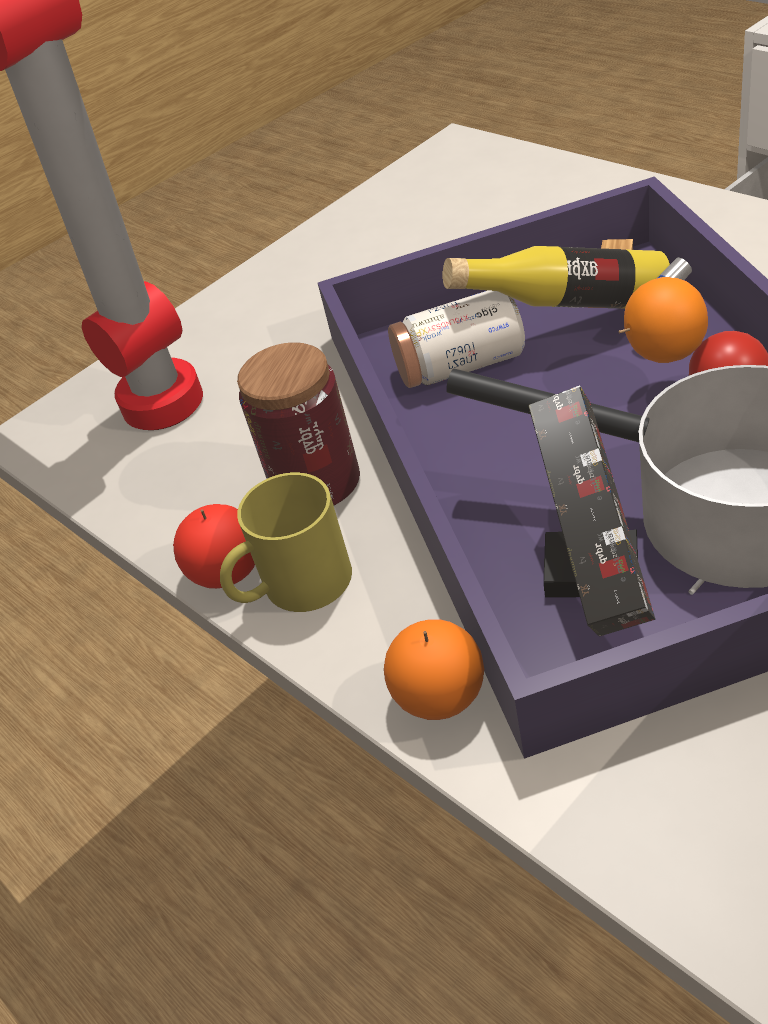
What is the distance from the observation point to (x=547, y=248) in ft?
3.517

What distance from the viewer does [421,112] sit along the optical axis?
344.6cm

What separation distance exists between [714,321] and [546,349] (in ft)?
0.577

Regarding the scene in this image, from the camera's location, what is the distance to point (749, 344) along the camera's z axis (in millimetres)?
965

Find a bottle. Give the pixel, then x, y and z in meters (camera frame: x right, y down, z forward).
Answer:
(560,275), at (0.175, -0.235, 1.063)

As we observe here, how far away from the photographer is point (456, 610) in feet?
2.979

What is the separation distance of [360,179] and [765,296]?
2352mm

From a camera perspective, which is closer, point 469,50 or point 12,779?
point 12,779

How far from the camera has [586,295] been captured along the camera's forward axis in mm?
1081

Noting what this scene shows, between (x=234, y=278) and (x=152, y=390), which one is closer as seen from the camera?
(x=152, y=390)

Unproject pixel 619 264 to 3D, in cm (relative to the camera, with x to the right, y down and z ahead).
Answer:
(23.8, -25.0, 108.1)

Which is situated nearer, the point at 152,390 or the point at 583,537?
the point at 583,537

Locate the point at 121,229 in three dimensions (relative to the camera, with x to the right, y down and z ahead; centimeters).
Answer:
(-25.1, -27.0, 102.6)

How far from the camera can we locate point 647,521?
2.971 ft

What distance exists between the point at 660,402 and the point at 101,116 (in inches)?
108.36

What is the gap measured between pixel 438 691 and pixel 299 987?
3.012 feet

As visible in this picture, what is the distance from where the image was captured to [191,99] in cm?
336.8

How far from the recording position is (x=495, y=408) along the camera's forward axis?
1.083 metres
